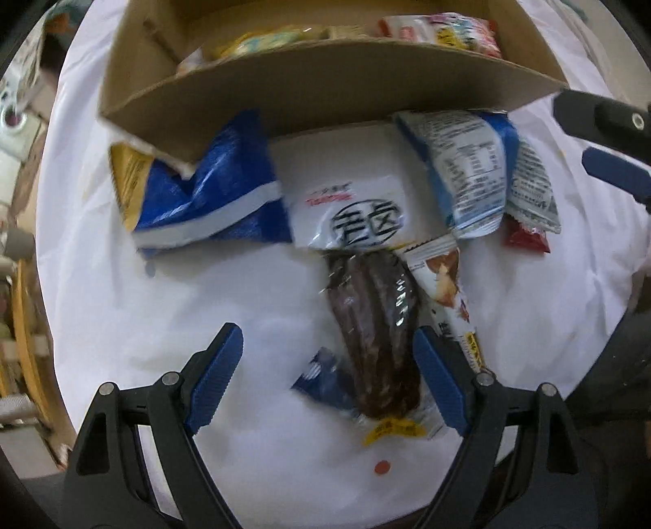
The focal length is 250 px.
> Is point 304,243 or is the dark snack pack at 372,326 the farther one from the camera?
Point 304,243.
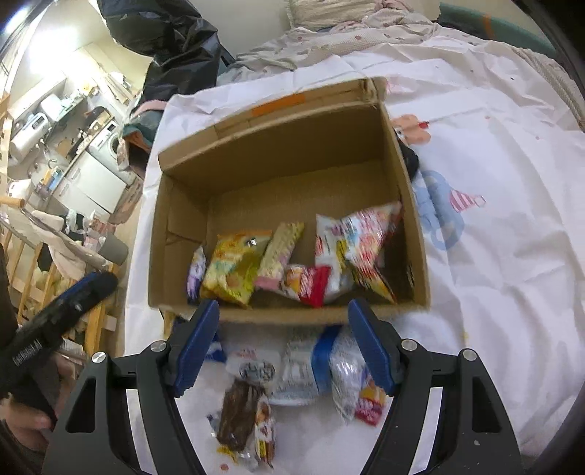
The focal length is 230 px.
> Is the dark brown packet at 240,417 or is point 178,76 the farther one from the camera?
Point 178,76.
